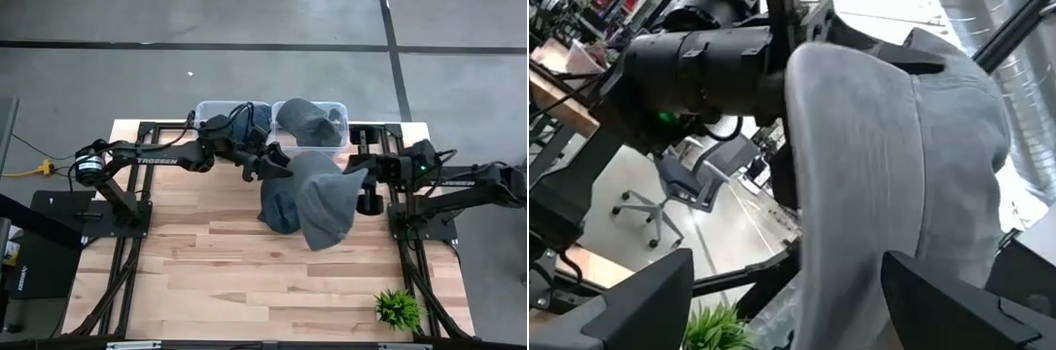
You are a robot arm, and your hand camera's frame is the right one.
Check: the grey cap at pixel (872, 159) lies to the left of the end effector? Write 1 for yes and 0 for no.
0
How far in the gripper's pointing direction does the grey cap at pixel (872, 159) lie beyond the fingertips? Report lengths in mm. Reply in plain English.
Along the tool axis, the grey cap at pixel (872, 159) sits beyond the tool tip by 15 millimetres.
